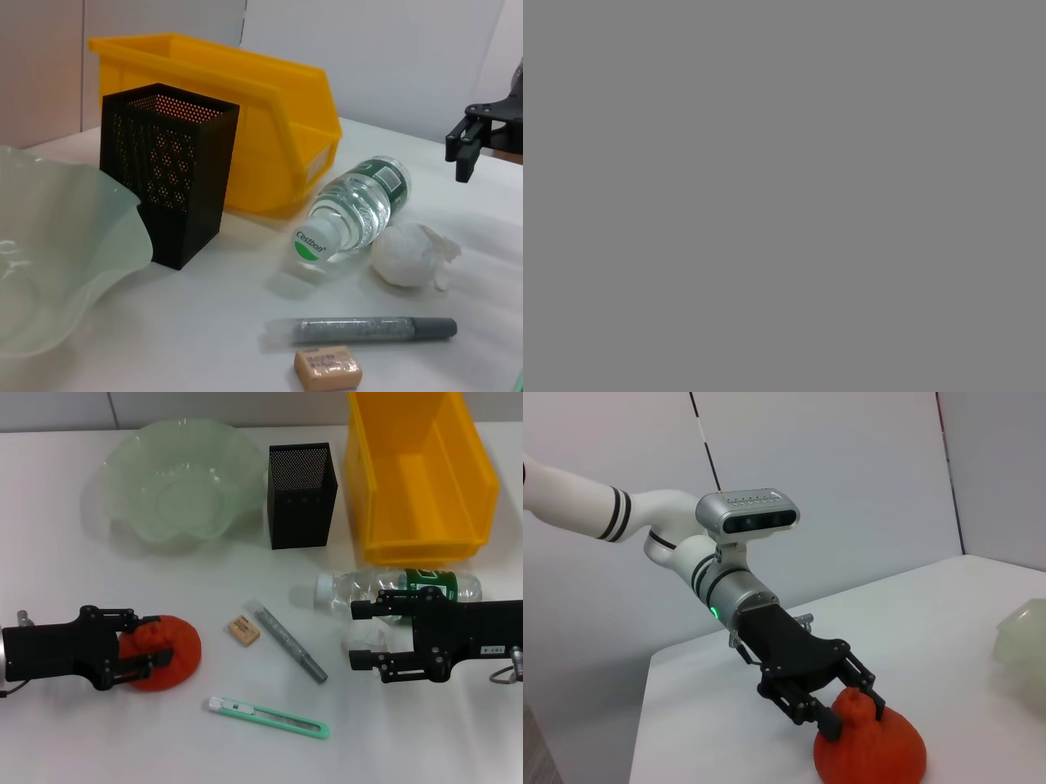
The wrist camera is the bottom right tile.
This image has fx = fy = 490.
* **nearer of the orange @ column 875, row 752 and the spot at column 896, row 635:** orange @ column 875, row 752
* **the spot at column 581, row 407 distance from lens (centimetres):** 76.2
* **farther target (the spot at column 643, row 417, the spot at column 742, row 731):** spot at column 643, row 417
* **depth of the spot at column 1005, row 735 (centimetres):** 40.2
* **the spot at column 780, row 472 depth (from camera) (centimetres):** 84.2
